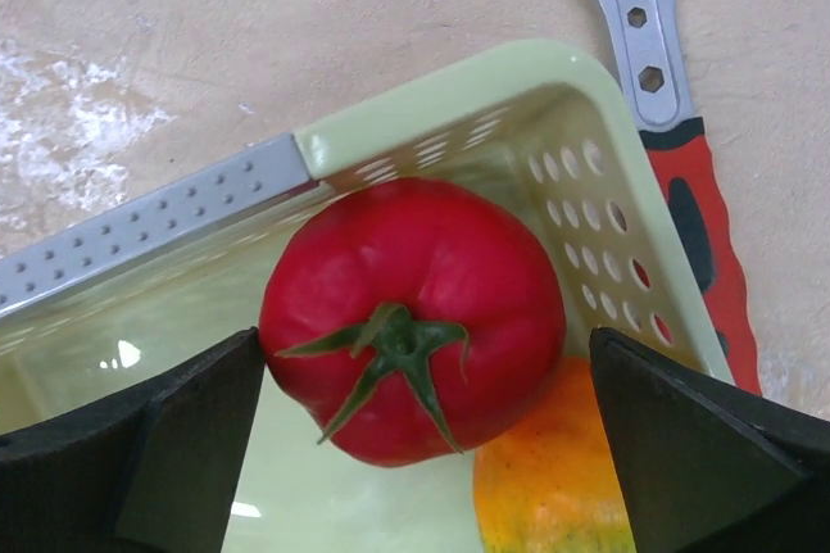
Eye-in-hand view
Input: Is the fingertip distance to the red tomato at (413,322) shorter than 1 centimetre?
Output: Nope
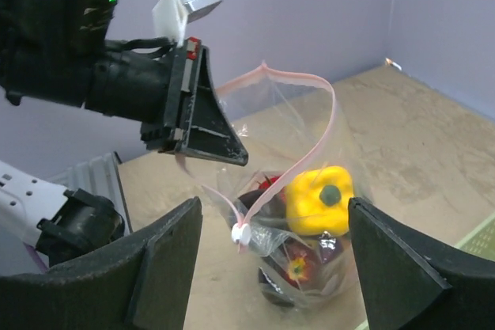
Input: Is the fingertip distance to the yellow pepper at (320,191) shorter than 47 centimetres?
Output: Yep
